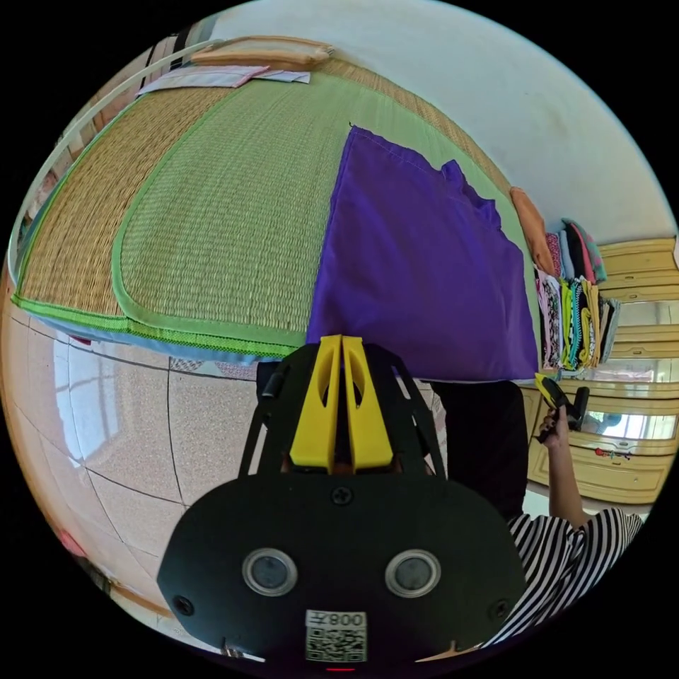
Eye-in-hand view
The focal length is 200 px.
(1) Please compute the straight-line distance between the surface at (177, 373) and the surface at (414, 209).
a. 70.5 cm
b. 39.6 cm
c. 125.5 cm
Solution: c.
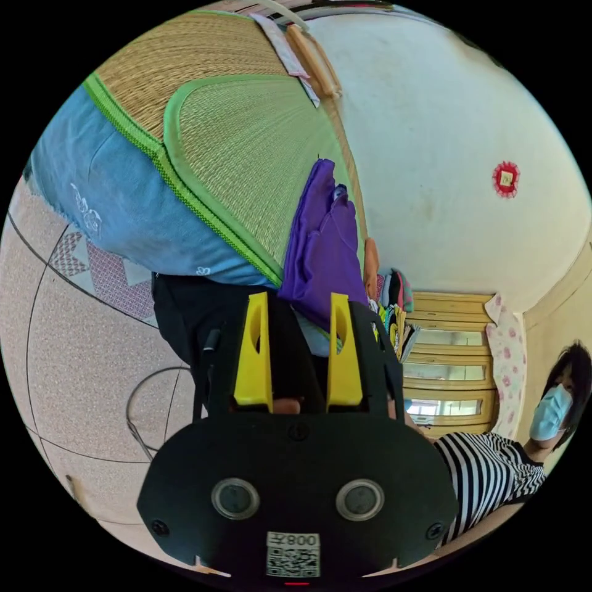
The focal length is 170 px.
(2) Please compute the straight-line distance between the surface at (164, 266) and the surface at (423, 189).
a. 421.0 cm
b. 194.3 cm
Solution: b.
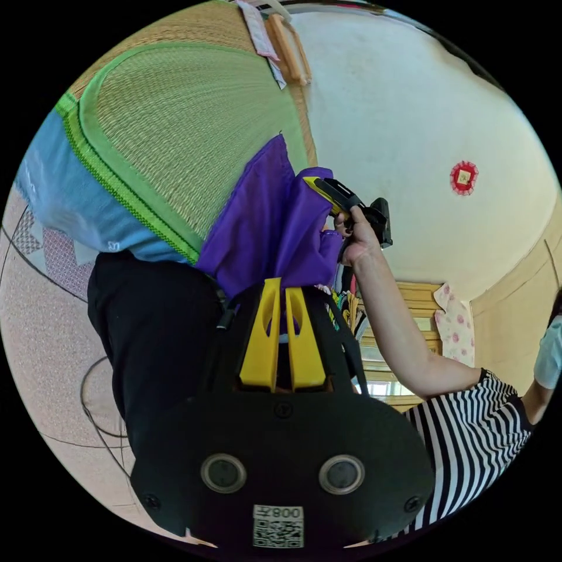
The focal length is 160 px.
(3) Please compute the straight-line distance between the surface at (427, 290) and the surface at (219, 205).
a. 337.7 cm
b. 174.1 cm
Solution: a.
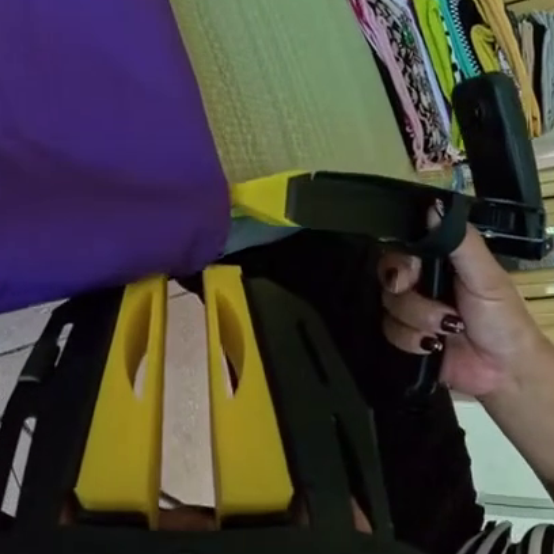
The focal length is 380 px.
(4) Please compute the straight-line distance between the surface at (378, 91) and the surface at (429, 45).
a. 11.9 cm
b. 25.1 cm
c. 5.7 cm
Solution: b.
